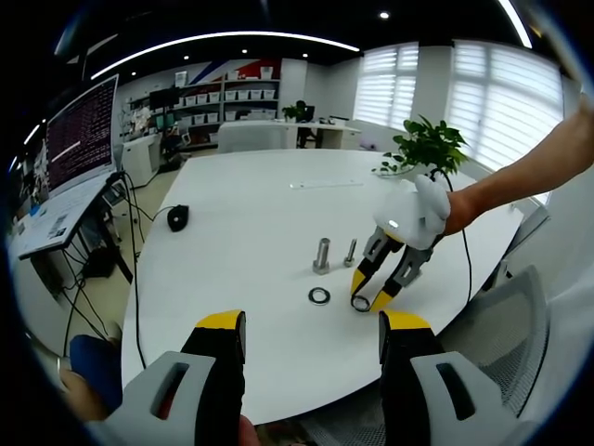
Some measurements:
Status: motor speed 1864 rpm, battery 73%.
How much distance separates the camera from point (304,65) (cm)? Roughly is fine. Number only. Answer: 381
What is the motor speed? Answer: The motor speed is 1864 rpm.
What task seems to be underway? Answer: Picking up or placing a metal ring
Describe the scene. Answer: A hand-held gripper with yellow-tipped jaws reaches down to a metal ring on a white table, near two upright bolts and another ring. A second pair of yellow-tipped jaws shows at the bottom of the view. Behind the table are a leafy green plant, bright windows with blinds, shelves of containers and, on the left, a monitor showing text.
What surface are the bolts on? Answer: They are standing on a smooth white tabletop.
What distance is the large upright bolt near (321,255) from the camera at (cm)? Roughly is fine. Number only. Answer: 33
